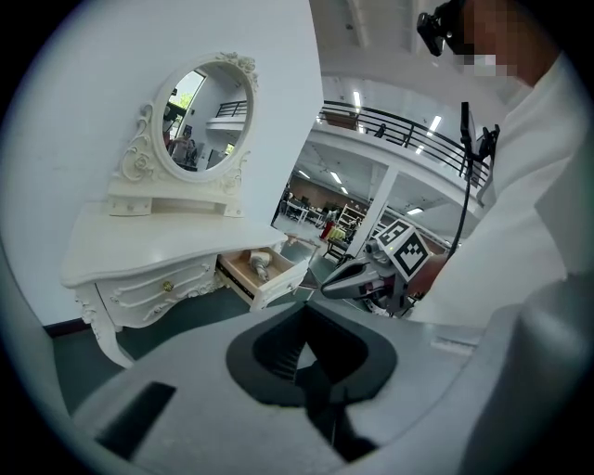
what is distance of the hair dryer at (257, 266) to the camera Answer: Approx. 0.63 m
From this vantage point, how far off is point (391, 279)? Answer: Approx. 0.20 m
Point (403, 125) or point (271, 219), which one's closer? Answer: Point (271, 219)
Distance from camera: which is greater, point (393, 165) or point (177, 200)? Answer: Point (393, 165)
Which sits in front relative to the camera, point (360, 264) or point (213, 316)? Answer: Point (360, 264)
